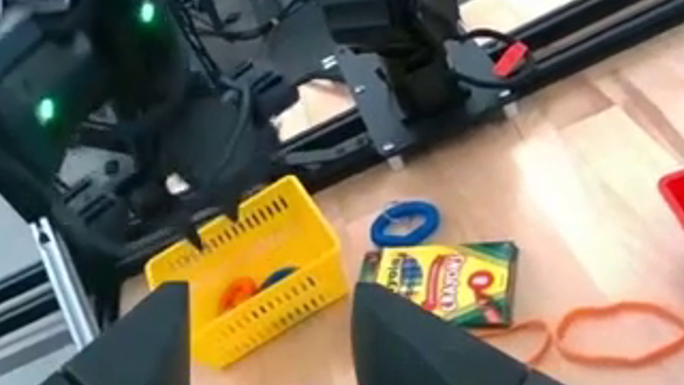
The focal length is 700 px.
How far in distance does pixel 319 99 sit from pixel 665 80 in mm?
328

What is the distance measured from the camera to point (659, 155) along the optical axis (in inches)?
21.62

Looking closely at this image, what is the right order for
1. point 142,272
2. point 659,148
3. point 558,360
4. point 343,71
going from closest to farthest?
point 558,360 → point 659,148 → point 142,272 → point 343,71

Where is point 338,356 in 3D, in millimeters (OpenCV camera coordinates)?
(-4, 120, 518)

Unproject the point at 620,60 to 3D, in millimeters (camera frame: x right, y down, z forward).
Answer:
(231, -111, 638)

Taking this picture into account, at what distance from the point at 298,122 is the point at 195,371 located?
1.012 ft

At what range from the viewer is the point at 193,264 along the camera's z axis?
0.607 m

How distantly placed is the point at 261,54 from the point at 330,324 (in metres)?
1.957

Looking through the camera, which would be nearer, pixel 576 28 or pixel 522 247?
pixel 522 247

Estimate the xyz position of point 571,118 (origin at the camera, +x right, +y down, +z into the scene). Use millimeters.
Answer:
(183, -60, 608)

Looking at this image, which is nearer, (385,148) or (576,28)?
(385,148)

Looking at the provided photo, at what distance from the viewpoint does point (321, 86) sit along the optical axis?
792 millimetres

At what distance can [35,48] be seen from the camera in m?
0.326

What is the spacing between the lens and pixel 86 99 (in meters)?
0.346

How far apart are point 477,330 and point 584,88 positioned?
252 millimetres

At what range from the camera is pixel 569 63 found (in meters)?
0.645

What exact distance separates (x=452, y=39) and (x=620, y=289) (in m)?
0.281

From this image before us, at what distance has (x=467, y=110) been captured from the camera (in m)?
0.634

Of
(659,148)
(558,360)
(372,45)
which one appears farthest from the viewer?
(372,45)

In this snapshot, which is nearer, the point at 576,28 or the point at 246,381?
the point at 246,381

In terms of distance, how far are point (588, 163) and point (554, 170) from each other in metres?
0.024

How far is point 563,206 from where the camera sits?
1.794ft

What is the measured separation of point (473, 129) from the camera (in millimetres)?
646
